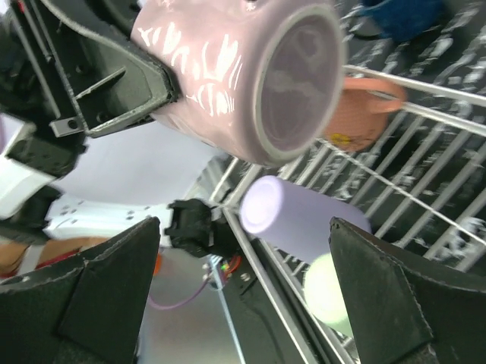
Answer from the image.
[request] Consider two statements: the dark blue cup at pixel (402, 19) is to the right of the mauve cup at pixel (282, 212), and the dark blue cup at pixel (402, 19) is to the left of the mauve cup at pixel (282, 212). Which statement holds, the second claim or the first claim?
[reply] The first claim
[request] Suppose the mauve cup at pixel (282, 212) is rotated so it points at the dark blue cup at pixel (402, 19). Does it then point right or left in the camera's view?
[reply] Right
